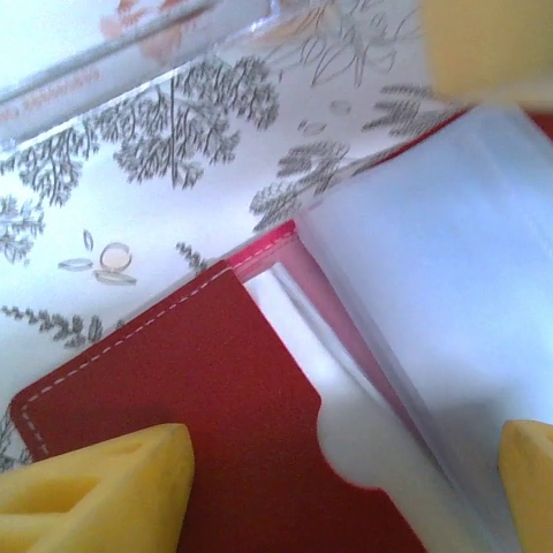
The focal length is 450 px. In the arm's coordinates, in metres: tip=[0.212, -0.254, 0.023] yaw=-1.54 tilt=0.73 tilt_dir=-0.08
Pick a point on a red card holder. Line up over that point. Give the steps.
Red card holder: at (199, 362)
Going straight down, the gripper lands at: (341, 437)
Offset right in the image ≈ -0.032 m
Offset up in the image ≈ 0.017 m
Image right, in the arm's axes = (cos(yaw), sin(yaw)) = (cos(-1.54), sin(-1.54)) = (0.031, -1.000)
Image up, in the arm's axes = (-sin(yaw), cos(yaw)) = (1.000, 0.031)
Move = offset right × image right + offset up × image up = -0.032 × (0.031, -1.000) + 0.017 × (1.000, 0.031) = (0.016, 0.033) m
New position = tip + move = (0.212, -0.254) + (0.016, 0.033) = (0.228, -0.221) m
Length of the move = √(0.016² + 0.033²) = 0.037 m
Lined up to begin with (within 0.02 m)? 0.037 ≥ 0.02, so no
